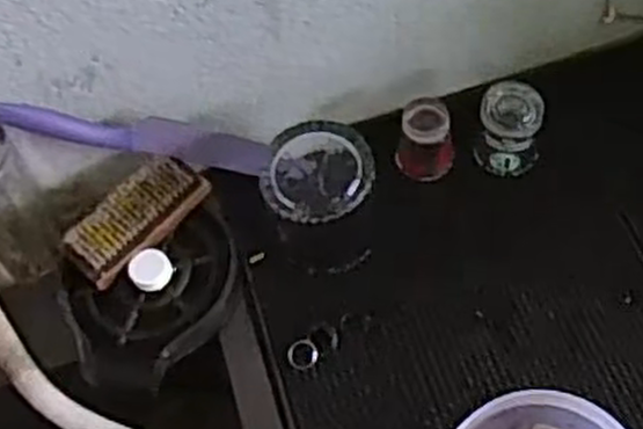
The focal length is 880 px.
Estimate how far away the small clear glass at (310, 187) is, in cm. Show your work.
Edges: (316, 120), (316, 273)
True size across the view ~ 11.5 cm
Size in pixels = 273 - 120 = 153 px
Depth = focal length * true size / size in pixels = 880 * 11.5 / 153 = 66.1 cm
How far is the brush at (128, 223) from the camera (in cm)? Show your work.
Edges: (78, 269), (192, 167)
True size across the view ~ 11.4 cm
Size in pixels = sqrt((192 - 78)**2 + (269 - 167)**2) = 153 px
Depth = focal length * true size / size in pixels = 880 * 11.4 / 153 = 65.6 cm
